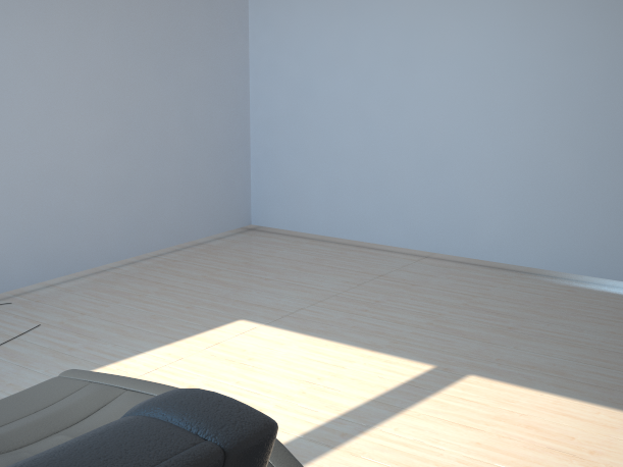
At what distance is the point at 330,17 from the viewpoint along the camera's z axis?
6.68m

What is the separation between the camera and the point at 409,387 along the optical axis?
4.22 m

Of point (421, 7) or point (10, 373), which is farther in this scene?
point (421, 7)

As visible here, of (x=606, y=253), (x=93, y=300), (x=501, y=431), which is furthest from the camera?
(x=606, y=253)

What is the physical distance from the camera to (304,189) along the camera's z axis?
7.11 metres

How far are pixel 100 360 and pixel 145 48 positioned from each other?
8.49 ft

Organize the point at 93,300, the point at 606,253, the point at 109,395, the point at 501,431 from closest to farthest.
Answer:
the point at 109,395 → the point at 501,431 → the point at 93,300 → the point at 606,253

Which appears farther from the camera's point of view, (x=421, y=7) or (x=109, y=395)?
(x=421, y=7)

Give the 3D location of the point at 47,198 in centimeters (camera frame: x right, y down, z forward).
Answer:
(-169, -22, 568)

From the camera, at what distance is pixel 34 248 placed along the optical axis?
18.5 feet

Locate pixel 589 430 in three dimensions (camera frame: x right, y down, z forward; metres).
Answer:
(1.11, 0.79, 3.81)

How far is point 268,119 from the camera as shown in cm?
718

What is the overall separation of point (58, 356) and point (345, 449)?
1.71 m

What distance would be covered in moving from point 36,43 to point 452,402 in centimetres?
330

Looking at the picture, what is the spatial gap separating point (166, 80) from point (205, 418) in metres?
5.80

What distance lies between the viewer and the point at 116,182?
20.2 ft

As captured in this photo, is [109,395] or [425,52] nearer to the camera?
[109,395]

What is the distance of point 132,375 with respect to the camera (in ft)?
14.1

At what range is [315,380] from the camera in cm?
428

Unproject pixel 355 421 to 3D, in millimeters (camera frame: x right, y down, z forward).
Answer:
(178, 780, 3852)

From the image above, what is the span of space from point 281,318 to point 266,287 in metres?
0.66

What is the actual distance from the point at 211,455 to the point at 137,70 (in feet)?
18.5

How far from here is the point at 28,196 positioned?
18.2 feet
